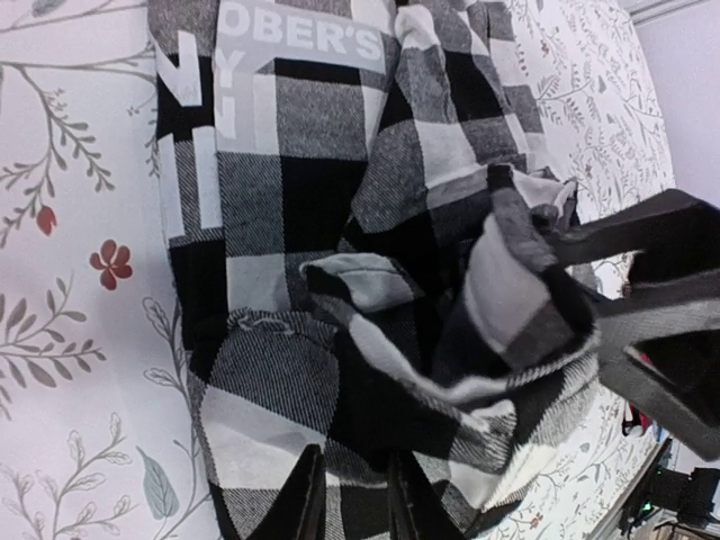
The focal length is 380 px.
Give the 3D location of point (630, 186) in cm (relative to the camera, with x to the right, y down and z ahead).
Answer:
(30.0, -8.6, 34.0)

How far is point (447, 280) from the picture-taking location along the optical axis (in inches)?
6.09

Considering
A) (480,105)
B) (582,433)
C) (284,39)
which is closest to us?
(284,39)

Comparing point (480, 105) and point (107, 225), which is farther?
point (480, 105)

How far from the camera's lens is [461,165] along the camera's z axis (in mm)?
165

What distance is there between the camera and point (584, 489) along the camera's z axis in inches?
11.54

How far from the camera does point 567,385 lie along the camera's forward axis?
7.9cm

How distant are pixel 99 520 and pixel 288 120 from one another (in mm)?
180

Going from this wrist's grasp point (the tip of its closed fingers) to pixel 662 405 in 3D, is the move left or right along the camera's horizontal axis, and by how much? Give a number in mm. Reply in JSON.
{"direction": "right", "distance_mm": 83}

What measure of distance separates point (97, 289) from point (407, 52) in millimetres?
160

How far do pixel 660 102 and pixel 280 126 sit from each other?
671mm

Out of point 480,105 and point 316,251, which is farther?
point 480,105

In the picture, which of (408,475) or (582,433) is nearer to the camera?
(408,475)

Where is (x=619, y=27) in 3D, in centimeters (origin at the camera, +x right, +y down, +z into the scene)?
(38.5, -34.7, 39.5)

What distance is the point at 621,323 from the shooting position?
0.072 meters

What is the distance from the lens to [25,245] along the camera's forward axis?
10.3 cm

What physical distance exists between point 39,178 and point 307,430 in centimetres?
13.1

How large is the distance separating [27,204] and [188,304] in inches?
2.94

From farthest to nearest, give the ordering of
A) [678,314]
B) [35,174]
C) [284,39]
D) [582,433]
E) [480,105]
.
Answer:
[582,433], [480,105], [284,39], [35,174], [678,314]

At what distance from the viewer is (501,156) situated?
0.182m

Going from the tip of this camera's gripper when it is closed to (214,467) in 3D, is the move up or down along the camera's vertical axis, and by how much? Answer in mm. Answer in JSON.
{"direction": "down", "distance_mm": 19}

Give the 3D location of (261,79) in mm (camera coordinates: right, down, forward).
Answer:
(-36, -71, 132)

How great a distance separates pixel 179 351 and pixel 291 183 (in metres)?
0.076

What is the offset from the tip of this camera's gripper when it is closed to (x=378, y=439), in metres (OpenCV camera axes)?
(0.006, -0.003, 0.005)

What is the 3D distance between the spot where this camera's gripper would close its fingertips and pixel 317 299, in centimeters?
5.7

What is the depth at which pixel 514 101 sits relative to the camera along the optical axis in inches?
8.21

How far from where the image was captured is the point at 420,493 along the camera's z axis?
6.8 centimetres
